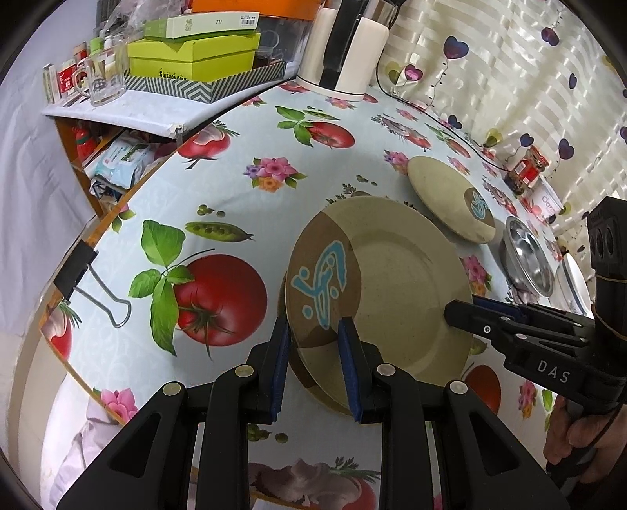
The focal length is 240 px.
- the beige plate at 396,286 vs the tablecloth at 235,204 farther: tablecloth
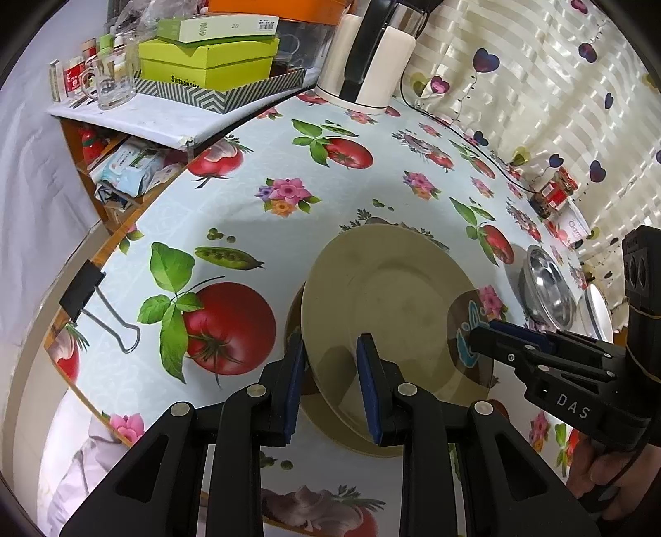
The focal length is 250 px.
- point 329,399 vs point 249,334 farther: point 249,334
